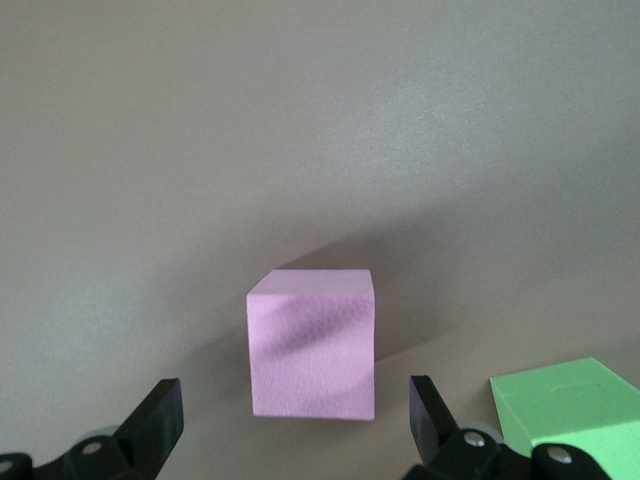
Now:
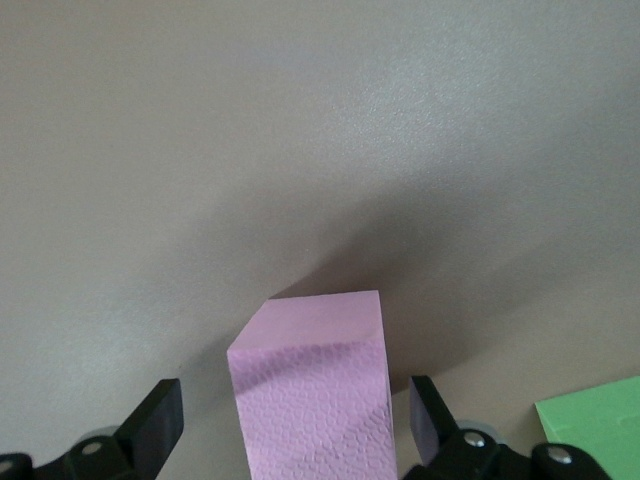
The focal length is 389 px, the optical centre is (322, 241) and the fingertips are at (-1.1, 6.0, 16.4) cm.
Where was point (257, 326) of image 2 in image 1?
[268, 283]
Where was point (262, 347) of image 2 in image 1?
[275, 294]
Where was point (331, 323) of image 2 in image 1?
[332, 285]
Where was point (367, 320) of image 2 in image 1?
[361, 285]
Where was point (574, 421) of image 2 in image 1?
[519, 390]
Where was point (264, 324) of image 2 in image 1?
[274, 283]
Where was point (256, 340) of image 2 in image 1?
[269, 291]
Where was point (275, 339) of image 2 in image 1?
[285, 291]
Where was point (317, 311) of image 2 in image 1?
[318, 278]
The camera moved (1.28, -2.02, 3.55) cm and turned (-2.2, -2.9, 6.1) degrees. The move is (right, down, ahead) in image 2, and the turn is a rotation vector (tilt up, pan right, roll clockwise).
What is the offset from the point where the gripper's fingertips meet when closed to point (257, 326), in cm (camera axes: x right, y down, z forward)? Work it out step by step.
Match in image 1: (268, 283)
Lens distortion: small
With the camera's turn undone = (268, 283) rotated by (2.2, 2.9, -6.1) degrees = (292, 272)
Disparity in y = 272 − 326 = -54 px
Pixels from centre = 272 − 241 = 31 px
Depth = (focal length × move down − pixels from centre × move ahead) ÷ disparity = (389 × (-2.02) − 31 × 3.55) ÷ (-54) = (-785.78 − 110.05) ÷ (-54) = -895.83 ÷ (-54) = 16.6 cm
Right of the camera = (x − centre x) × depth ÷ focal length = (257 − 322) × 16.6 ÷ 389 = -2.8 cm
Down from the camera = (y − centre y) × depth ÷ focal length = (326 − 241) × 16.6 ÷ 389 = 3.6 cm
Offset = (right, down, depth) − fingertips = (-2.8, 3.6, 16.6) − (-1.1, 6.0, 16.4) = (-1.7, -2.4, 0.2) cm
Would the fingertips close on that exact spot? no
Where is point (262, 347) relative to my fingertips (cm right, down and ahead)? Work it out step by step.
Match in image 1: (275, 294)
Lens distortion: small
With the camera's turn undone = (275, 294) rotated by (2.2, 2.9, -6.1) degrees = (300, 282)
Disparity in y = 282 − 347 = -65 px
Pixels from centre = 282 − 241 = 41 px
Depth = (focal length × move down − pixels from centre × move ahead) ÷ disparity = (389 × (-2.02) − 41 × 3.55) ÷ (-65) = (-785.78 − 145.55) ÷ (-65) = -931.33 ÷ (-65) = 14.3 cm
Right of the camera = (x − centre x) × depth ÷ focal length = (262 − 322) × 14.3 ÷ 389 = -2.2 cm
Down from the camera = (y − centre y) × depth ÷ focal length = (347 − 241) × 14.3 ÷ 389 = 3.9 cm
Offset = (right, down, depth) − fingertips = (-2.2, 3.9, 14.3) − (-1.1, 6.0, 16.4) = (-1.1, -2.1, -2.1) cm
Would the fingertips close on that exact spot? no
